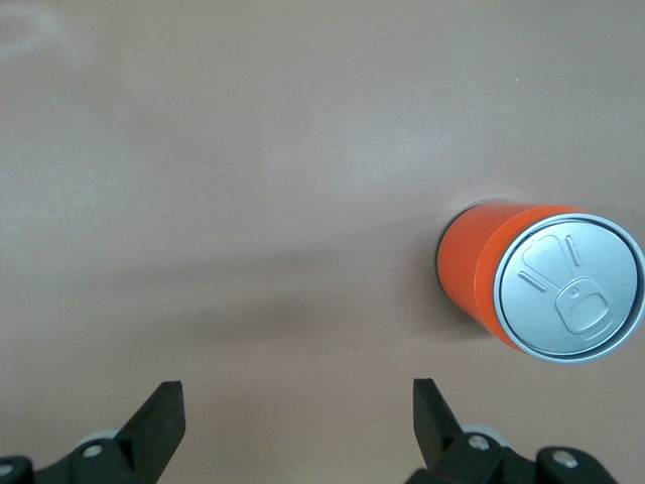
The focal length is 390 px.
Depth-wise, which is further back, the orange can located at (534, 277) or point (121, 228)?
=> Point (121, 228).
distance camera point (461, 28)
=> Approximately 56.8 centimeters.
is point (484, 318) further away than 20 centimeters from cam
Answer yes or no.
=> Yes.
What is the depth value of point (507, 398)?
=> Approximately 64.3 centimeters.
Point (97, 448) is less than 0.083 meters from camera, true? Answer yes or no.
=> No.
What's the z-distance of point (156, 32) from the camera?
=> Approximately 58.0 centimeters.
